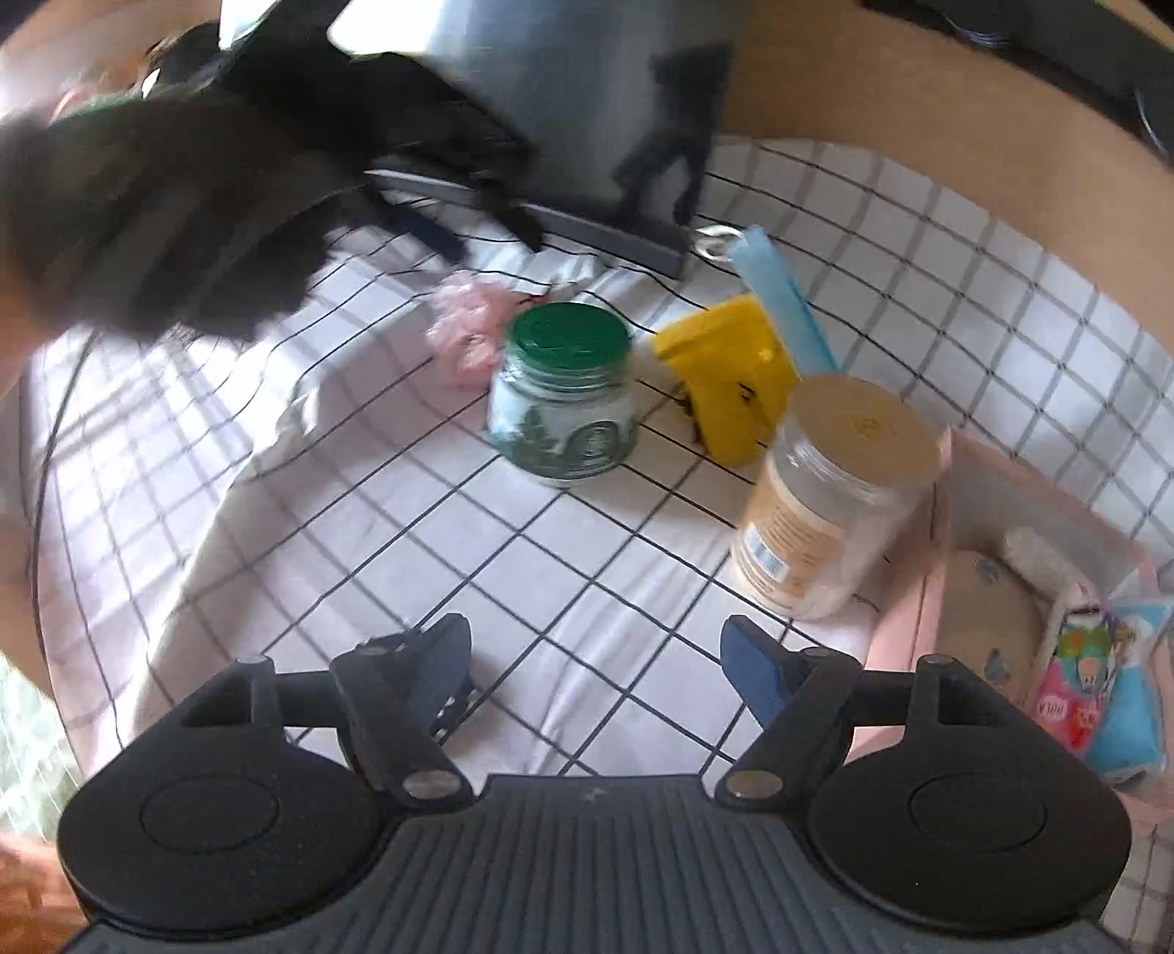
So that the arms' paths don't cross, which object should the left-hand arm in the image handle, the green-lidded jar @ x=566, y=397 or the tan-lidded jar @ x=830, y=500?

The green-lidded jar.

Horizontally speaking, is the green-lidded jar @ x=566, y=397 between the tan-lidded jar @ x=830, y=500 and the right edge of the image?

No.

